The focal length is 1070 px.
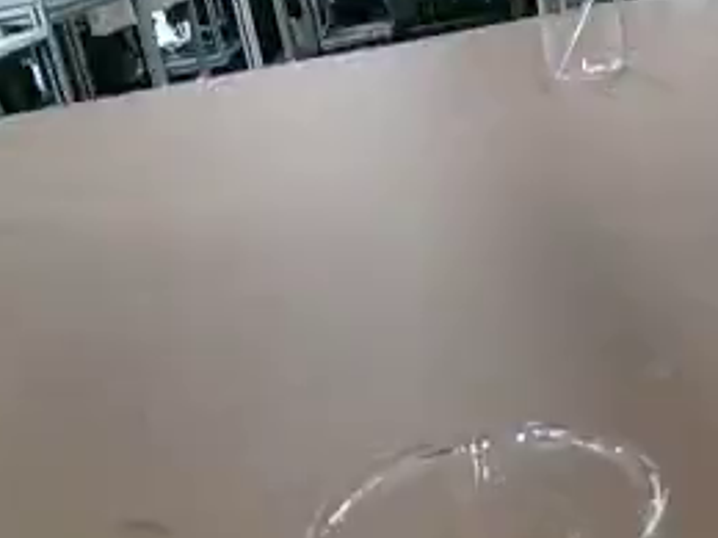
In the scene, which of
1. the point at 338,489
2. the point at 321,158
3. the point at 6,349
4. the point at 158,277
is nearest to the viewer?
the point at 338,489

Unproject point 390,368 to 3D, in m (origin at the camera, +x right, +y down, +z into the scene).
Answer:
(0.013, 0.038, 0.412)

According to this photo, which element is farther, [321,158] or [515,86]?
[515,86]

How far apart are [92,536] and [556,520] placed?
0.150m

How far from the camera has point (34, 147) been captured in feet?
3.617

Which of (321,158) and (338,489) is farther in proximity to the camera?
(321,158)

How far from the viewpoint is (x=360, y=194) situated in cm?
68.0

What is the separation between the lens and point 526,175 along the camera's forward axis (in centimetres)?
64.5

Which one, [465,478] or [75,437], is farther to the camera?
[75,437]

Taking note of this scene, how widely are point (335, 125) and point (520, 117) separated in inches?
6.83

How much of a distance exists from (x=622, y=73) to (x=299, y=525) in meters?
0.666

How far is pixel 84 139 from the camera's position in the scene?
1084 millimetres

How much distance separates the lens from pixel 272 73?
129.0cm

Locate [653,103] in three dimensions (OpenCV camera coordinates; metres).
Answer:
(0.212, -0.119, 0.757)

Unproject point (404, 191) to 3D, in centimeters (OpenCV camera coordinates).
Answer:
(3.0, -4.7, 66.6)

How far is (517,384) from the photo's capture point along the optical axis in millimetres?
375

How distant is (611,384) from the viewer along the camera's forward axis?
0.359 m

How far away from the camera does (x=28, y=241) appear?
72.9 cm

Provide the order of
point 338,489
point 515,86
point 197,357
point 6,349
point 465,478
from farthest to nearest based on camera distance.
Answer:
point 515,86
point 6,349
point 197,357
point 338,489
point 465,478

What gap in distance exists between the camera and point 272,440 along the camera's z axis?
1.236ft

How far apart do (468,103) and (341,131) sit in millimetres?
106

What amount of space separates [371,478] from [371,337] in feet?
0.401

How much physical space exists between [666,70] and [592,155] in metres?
0.256
